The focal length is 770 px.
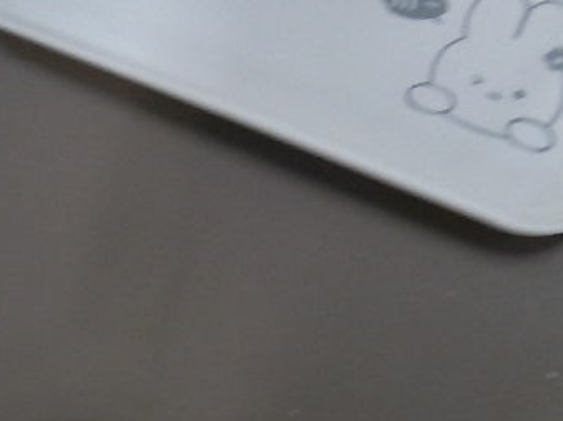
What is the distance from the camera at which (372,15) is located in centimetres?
33.0

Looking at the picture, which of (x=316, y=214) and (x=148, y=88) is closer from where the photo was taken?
(x=316, y=214)

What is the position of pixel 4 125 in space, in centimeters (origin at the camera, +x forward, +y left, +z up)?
(34.0, 12.4, 3.8)

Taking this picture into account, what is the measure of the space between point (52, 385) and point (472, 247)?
175 mm

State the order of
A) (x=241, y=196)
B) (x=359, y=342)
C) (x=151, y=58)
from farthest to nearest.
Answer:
(x=151, y=58)
(x=241, y=196)
(x=359, y=342)

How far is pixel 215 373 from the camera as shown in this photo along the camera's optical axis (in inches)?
11.71

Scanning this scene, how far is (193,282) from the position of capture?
30.9cm

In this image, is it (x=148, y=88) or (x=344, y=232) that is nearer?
(x=344, y=232)

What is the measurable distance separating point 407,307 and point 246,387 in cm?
6.9

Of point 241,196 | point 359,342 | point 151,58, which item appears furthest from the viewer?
point 151,58

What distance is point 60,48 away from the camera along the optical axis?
33.8 cm

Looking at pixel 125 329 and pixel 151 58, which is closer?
pixel 125 329

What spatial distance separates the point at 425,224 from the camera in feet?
0.995

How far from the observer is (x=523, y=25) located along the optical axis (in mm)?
319

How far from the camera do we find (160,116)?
0.331 m

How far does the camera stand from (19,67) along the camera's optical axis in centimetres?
34.7

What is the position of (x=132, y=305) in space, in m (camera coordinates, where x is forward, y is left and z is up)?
(0.309, 0.061, -0.039)

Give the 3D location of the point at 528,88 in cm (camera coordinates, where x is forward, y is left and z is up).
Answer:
(31.1, -9.8, 4.8)

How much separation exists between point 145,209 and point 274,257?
0.194ft

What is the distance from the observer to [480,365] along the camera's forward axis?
286 mm

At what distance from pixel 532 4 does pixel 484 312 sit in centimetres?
12.9

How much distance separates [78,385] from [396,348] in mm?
126

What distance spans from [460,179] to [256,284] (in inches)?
3.55
